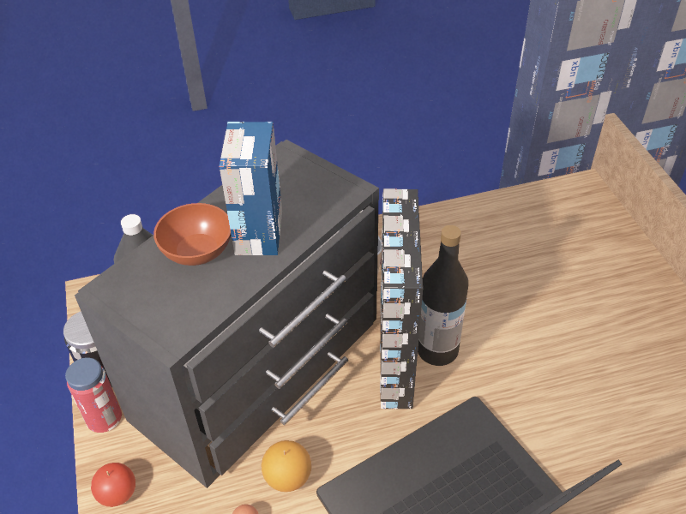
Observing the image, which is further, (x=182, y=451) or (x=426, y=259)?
(x=426, y=259)

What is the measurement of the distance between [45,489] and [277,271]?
141.7cm

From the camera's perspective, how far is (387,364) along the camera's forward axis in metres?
1.250

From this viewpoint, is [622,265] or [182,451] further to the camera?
[622,265]

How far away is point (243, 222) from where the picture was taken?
1.095m

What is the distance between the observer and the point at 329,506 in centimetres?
121.4

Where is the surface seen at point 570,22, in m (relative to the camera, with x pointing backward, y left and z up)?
(-1.919, -0.556, 0.572)

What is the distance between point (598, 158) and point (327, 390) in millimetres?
826

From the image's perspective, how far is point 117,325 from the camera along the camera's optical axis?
3.477ft

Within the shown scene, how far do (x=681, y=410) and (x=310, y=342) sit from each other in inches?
25.18

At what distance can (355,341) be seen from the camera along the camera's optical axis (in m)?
1.420

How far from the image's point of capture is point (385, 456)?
1.271 metres

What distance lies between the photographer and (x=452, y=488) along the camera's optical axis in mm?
1230

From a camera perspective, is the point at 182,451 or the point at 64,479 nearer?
the point at 182,451

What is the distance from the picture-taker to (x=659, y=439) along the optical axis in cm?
129.5

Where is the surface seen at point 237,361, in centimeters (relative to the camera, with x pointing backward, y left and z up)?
(-111.6, 15.0, -14.9)

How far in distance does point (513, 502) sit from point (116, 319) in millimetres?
658
